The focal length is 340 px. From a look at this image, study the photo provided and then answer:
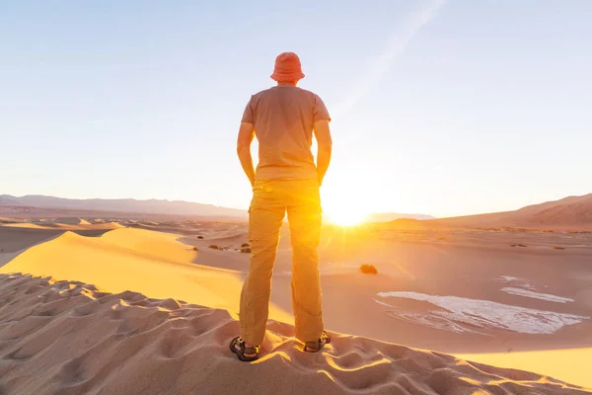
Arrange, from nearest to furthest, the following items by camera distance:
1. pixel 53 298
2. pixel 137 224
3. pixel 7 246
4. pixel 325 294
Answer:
pixel 53 298 → pixel 325 294 → pixel 7 246 → pixel 137 224

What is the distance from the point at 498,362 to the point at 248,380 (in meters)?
3.07

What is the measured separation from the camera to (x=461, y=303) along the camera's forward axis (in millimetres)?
7926

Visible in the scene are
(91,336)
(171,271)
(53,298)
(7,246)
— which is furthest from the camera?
(7,246)

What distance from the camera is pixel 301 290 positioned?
114 inches

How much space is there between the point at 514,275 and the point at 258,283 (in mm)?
12261

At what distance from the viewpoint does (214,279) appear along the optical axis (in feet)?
29.6

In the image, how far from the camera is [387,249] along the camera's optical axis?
19.2m

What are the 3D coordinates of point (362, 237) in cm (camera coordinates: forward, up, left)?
(2494, -296, -494)

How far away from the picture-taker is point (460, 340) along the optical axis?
550cm

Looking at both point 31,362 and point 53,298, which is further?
point 53,298

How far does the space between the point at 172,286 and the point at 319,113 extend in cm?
585

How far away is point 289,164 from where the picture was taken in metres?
2.87

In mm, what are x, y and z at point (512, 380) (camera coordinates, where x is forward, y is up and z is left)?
(2572, -1400, -1657)

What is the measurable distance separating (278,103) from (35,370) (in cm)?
307

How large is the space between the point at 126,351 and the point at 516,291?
32.6 feet

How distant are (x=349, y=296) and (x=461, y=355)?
12.6ft

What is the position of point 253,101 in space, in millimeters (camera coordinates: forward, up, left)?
(3090, 884, 394)

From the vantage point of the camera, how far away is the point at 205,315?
354 centimetres

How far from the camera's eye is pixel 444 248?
59.4 ft

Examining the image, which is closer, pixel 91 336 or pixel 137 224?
pixel 91 336

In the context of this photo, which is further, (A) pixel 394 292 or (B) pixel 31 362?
(A) pixel 394 292

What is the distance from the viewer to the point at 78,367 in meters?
2.77
